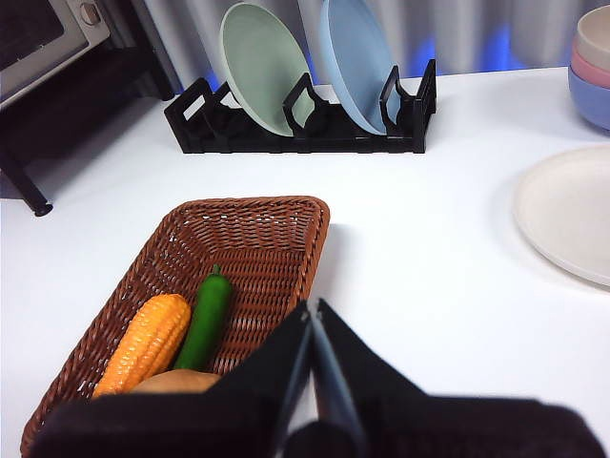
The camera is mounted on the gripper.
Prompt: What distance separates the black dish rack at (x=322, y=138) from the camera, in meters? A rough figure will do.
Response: Around 0.64m

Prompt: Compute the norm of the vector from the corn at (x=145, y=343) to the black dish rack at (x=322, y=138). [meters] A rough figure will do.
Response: Around 0.39m

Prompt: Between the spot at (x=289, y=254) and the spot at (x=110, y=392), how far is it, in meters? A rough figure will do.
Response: Around 0.22m

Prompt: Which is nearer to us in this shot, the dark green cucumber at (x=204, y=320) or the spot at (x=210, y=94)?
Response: The dark green cucumber at (x=204, y=320)

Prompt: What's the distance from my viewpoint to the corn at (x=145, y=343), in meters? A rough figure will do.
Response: Around 0.36m

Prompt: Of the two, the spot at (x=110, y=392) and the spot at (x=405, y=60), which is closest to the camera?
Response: The spot at (x=110, y=392)

